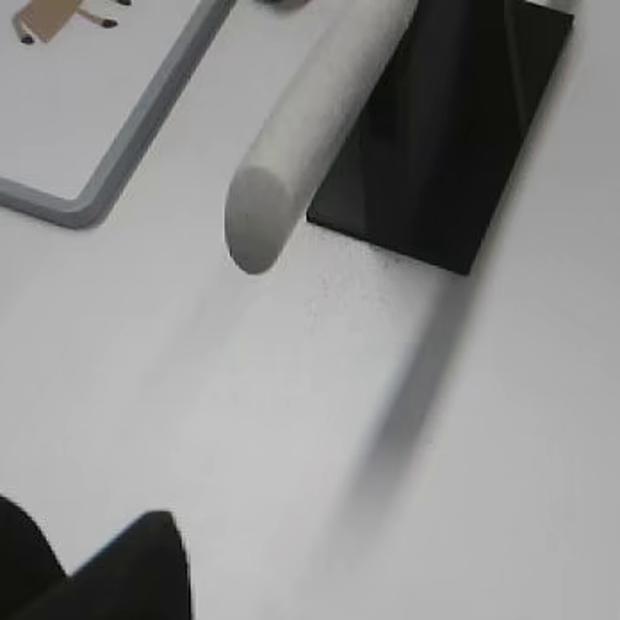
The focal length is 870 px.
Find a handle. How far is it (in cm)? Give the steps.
Location: (289, 159)
Edges: (276, 103), (342, 142)
Size in the image = sqrt((342 - 276)^2 + (142 - 103)^2) = 77 px
Actual size ≈ 2.1 cm
Distance = focal length * actual size / size in the image = 870 * 2.1 / 77 = 23.7 cm
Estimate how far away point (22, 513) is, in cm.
33.7
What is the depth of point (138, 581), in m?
0.097
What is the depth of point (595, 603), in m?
0.330
